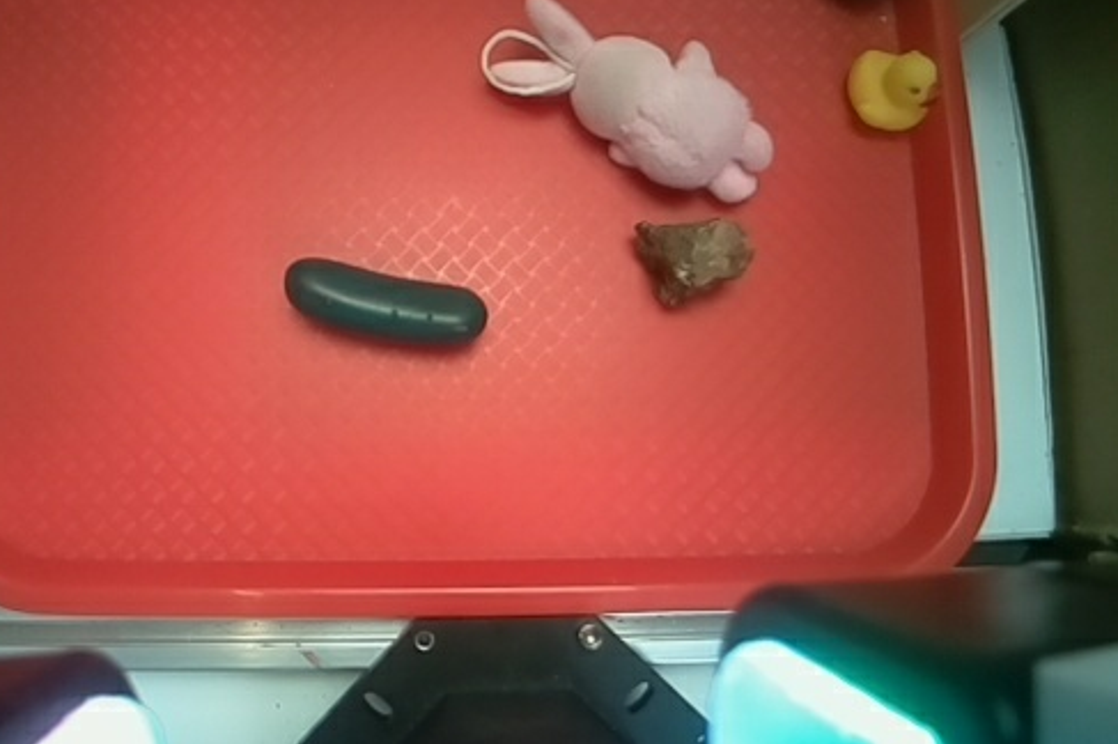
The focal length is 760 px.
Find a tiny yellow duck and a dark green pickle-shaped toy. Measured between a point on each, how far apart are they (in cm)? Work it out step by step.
Tiny yellow duck: at (889, 86), depth ≈ 28.2 cm
Dark green pickle-shaped toy: at (386, 304), depth ≈ 27.1 cm
Gap across the image ≈ 21.3 cm
Depth gap = 28.2 - 27.1 = 1.1 cm
Straight-line distance = sqrt(gap across the image^2 + depth gap^2) = sqrt(21.3^2 + 1.1^2) = 21.3 cm
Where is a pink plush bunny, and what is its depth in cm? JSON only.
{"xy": [657, 102], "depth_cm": 26.7}
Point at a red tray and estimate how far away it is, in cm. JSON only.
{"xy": [92, 487], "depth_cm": 28.5}
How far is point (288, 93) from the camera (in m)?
0.295
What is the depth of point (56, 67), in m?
0.294
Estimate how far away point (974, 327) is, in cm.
28.0
